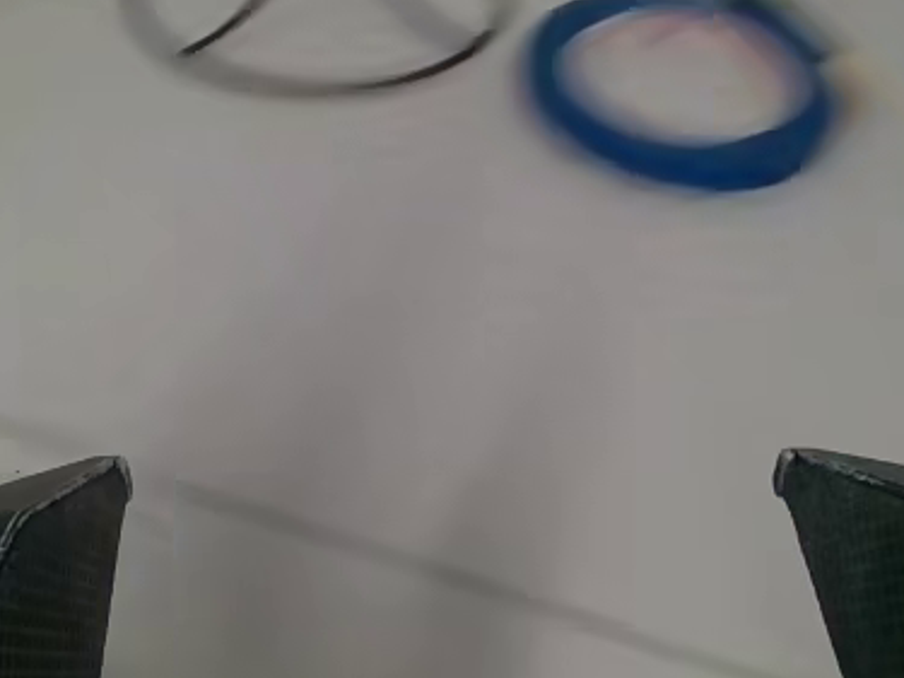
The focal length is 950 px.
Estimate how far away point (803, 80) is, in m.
0.376
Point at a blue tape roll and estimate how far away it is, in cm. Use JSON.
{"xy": [765, 158], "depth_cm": 34.3}
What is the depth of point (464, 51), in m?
0.386
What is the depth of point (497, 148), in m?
0.351
